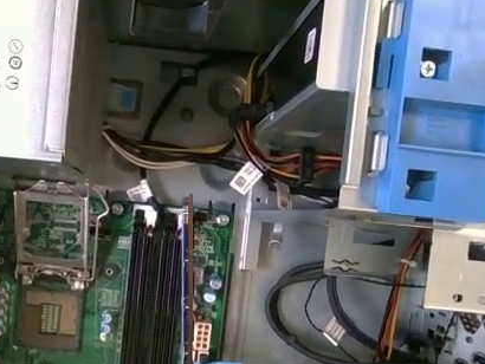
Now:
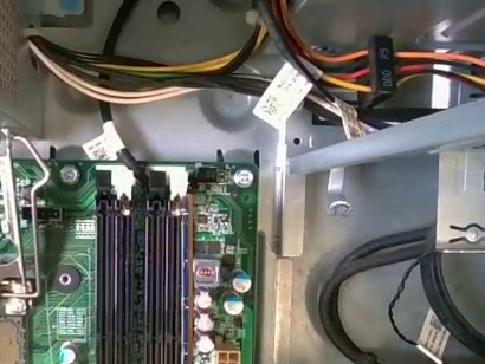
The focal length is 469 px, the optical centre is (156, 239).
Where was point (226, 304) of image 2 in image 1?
[205, 295]
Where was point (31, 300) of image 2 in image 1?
[88, 283]
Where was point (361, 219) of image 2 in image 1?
[293, 251]
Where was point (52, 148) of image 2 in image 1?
[107, 190]
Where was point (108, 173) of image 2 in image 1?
[142, 211]
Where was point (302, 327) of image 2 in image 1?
[251, 314]
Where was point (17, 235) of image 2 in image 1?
[85, 243]
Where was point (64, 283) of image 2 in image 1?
[108, 274]
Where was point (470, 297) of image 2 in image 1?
[362, 306]
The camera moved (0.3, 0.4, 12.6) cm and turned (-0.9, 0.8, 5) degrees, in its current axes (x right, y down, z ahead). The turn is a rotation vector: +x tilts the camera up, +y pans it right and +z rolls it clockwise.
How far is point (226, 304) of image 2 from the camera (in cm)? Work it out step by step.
Same point in image 1: (205, 295)
Lens distortion: small
Corrected for the turn = (205, 295) rotated by (0.9, -0.8, -5) degrees = (203, 283)
Parallax in x = 203 - 226 = -23 px
Pixels from centre = 203 - 156 = 47 px
Depth = (focal length * move right - pixels from centre * move ahead) / parallax = (469 * 0.3 - 47 * 12.6) / (-23) = (140.7 - 592.2) / (-23) = -451.5 / (-23) = 19.6 cm
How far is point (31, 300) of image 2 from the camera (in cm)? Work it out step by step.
Same point in image 1: (88, 283)
Lens distortion: small
Corrected for the turn = (88, 283) rotated by (0.9, -0.8, -5) degrees = (85, 282)
Parallax in x = 85 - 31 = 54 px
Pixels from centre = 85 - 156 = -71 px
Depth = (focal length * move right - pixels from centre * move ahead) / parallax = (469 * 0.3 - (-71) * 12.6) / 54 = (140.7 - (-894.6)) / 54 = 1035.3 / 54 = 19.2 cm
